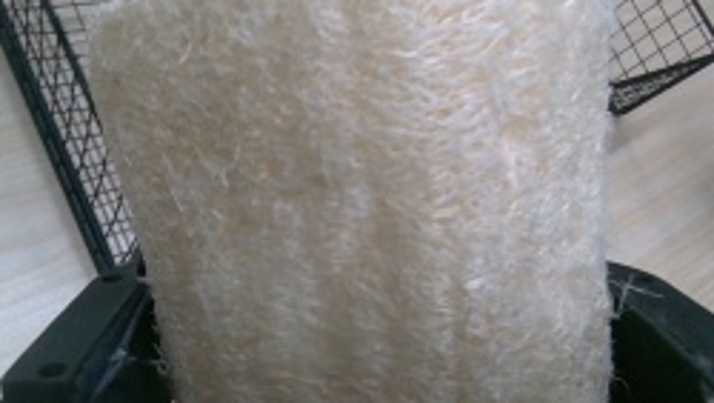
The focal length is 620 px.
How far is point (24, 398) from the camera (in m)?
0.066
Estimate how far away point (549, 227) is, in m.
0.065
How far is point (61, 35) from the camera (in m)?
0.214
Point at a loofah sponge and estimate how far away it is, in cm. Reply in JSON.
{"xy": [364, 261], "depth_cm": 6.3}
